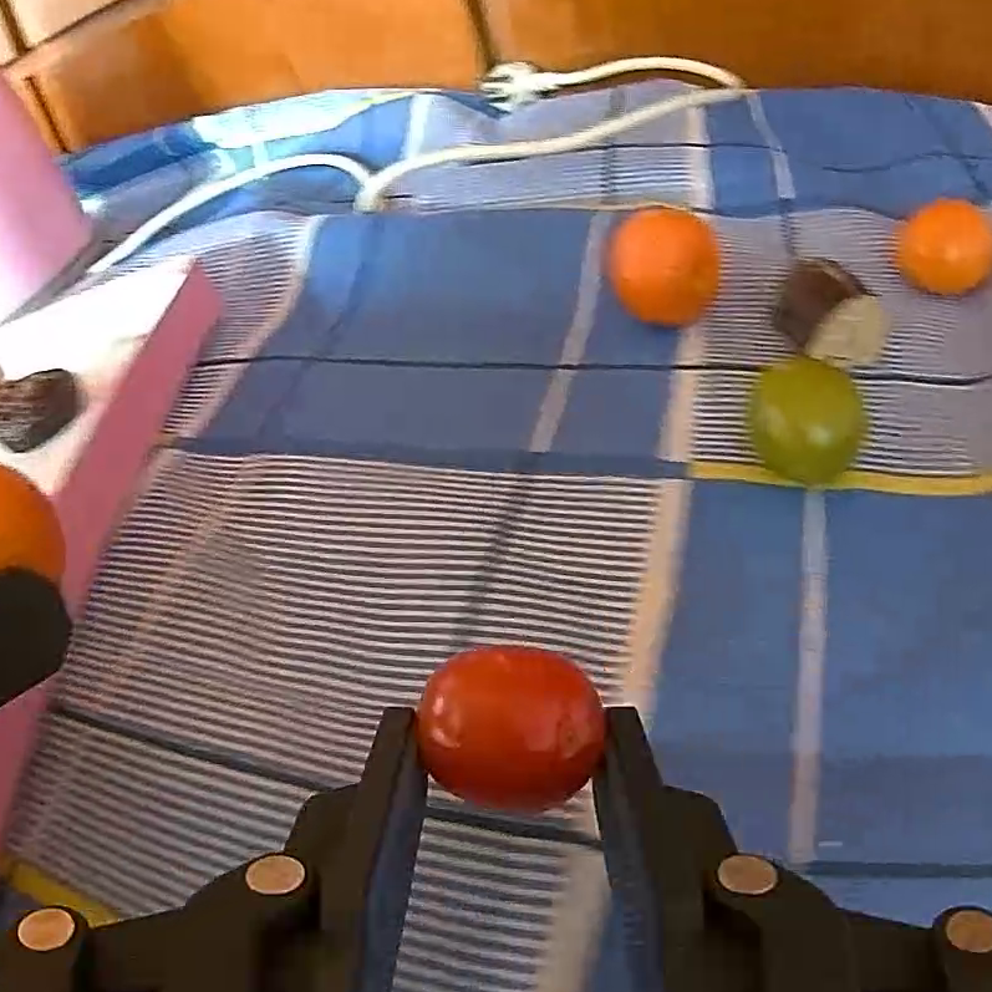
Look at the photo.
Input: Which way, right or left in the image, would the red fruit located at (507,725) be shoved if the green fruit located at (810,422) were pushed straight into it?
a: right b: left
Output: b
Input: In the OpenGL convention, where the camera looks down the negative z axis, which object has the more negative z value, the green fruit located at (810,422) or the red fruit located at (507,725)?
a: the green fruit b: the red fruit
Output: a
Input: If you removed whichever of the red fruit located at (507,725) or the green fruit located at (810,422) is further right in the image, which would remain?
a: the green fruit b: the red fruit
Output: b
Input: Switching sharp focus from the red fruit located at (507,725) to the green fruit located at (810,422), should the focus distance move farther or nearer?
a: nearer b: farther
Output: b
